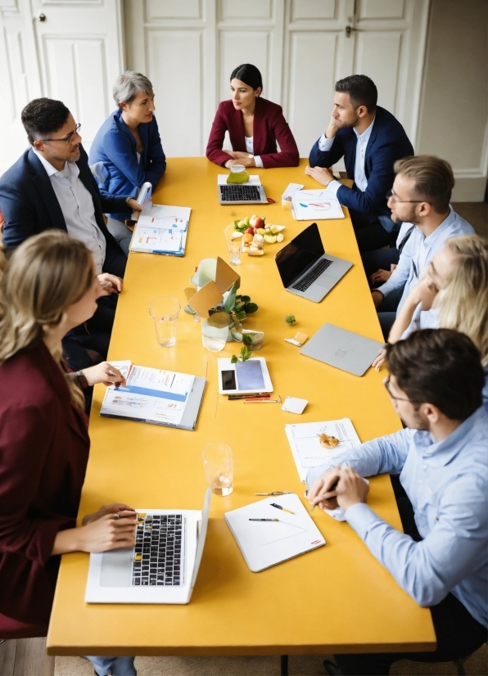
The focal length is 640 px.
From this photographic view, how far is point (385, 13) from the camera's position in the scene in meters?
4.76

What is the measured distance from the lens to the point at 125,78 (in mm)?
3367

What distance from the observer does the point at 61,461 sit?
67.2 inches

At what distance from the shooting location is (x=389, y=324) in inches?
112

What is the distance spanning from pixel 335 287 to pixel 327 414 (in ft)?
2.68

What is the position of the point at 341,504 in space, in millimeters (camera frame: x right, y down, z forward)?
(249, 428, 1648)

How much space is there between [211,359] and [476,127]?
390 centimetres

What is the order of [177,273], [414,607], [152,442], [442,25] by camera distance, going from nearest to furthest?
[414,607], [152,442], [177,273], [442,25]

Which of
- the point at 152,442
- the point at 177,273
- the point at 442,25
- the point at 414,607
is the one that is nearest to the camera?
the point at 414,607

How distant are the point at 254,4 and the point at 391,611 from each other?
4.53 meters

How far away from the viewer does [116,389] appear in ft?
6.81

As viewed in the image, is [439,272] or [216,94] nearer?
[439,272]

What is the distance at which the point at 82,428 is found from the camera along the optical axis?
6.11 ft

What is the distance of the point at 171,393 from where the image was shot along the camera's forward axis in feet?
6.80

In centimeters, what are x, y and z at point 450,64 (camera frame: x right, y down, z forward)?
(158, -210, 491)

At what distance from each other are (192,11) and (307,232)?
2.87 metres

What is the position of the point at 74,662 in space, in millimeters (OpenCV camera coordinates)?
(-558, 1071, 2115)

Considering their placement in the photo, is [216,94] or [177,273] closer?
[177,273]

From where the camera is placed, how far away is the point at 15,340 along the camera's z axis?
5.21 feet

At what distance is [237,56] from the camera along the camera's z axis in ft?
16.1

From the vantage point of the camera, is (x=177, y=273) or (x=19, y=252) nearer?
(x=19, y=252)

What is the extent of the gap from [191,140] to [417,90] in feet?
5.98

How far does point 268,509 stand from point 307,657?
0.78 meters
